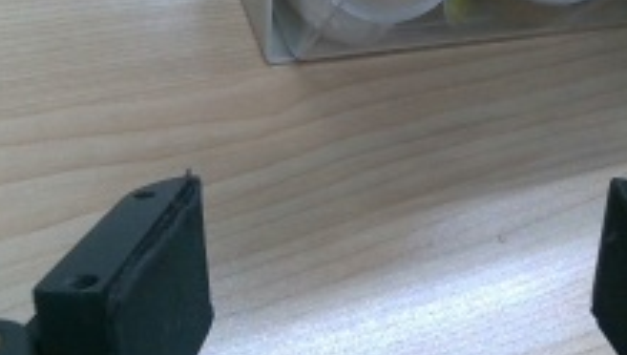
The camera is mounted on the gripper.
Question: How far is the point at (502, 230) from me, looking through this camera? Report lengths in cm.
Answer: Its depth is about 20 cm.

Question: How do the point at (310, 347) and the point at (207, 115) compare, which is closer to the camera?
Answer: The point at (310, 347) is closer.

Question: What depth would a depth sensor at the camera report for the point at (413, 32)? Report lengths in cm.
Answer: 23 cm or so.

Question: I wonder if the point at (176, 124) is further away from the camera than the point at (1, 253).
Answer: yes

